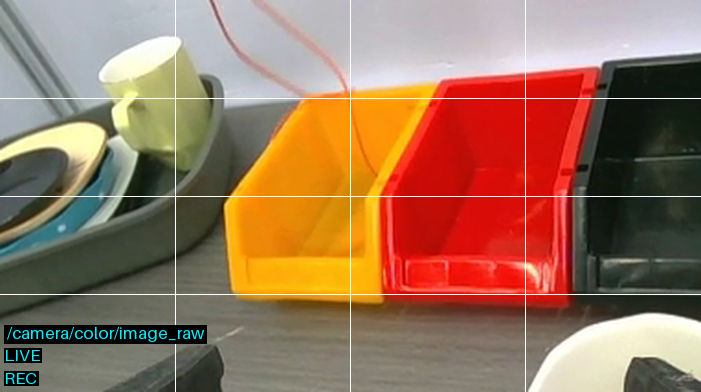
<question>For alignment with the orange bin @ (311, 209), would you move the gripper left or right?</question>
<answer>Left for the orange bin @ (311, 209).</answer>
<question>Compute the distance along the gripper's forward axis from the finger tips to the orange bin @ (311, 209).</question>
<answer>Approximately 34.1 cm.</answer>
